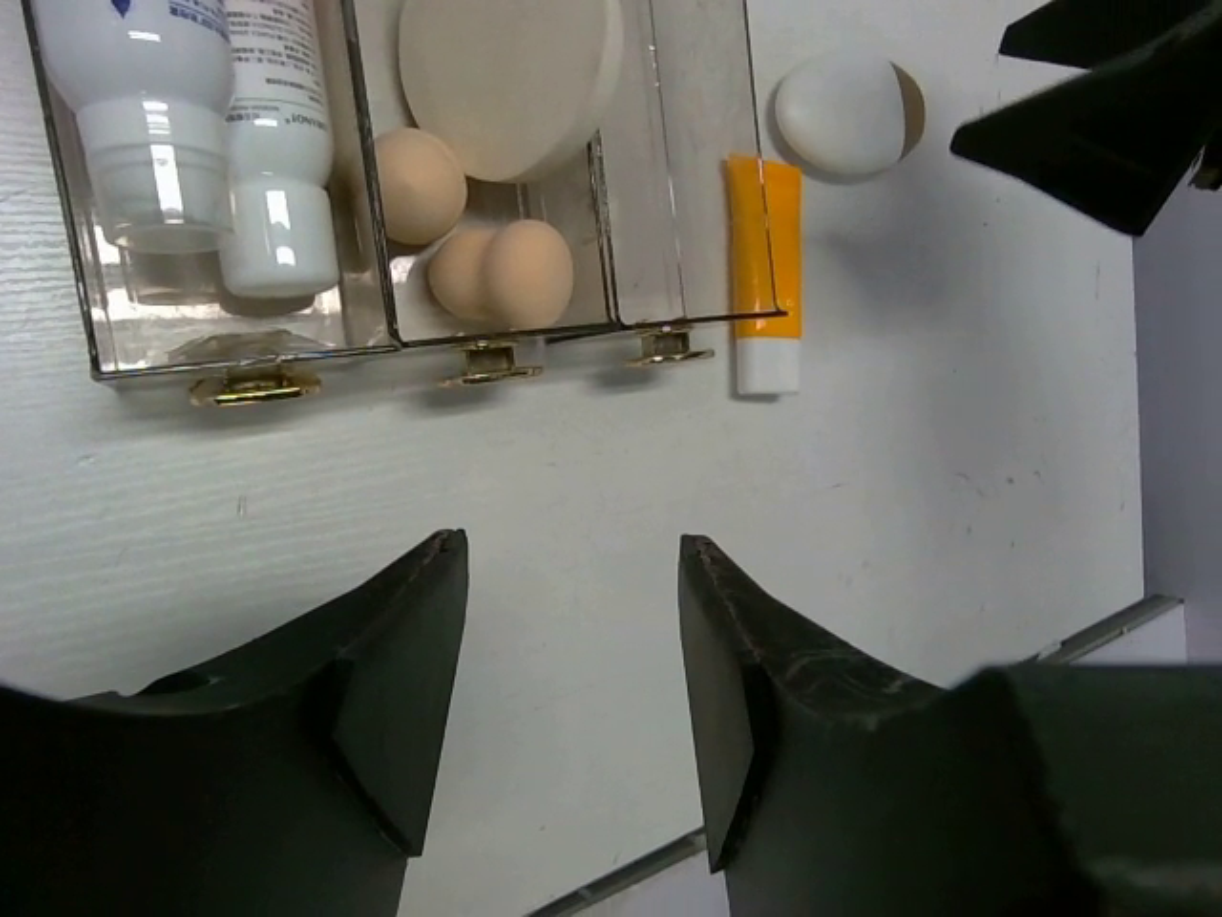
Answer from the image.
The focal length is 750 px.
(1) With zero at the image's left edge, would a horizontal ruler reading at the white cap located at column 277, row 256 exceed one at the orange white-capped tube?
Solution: no
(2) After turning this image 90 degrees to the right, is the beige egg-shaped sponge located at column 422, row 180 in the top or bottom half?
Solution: top
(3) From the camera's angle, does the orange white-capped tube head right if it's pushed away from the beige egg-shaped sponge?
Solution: yes
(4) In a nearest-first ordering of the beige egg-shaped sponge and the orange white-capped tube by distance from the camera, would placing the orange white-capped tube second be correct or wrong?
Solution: correct
